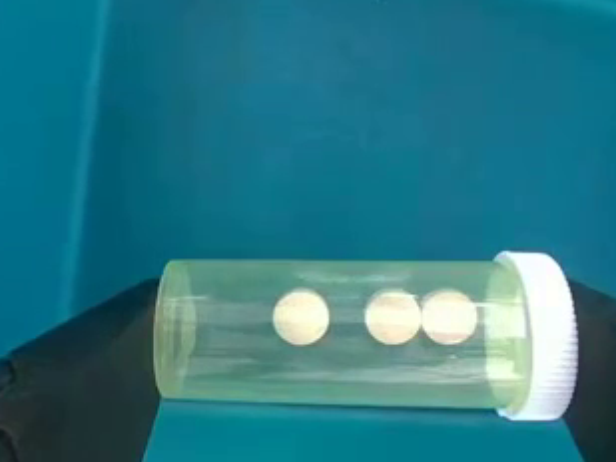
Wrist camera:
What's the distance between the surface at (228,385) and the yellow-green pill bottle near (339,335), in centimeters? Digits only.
1.8

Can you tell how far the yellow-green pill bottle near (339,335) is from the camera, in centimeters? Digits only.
9.7

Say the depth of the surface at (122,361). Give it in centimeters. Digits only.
8.4

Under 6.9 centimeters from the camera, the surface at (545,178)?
Nope

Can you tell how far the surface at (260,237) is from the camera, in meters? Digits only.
0.149

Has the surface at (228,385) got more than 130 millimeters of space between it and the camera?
Nope

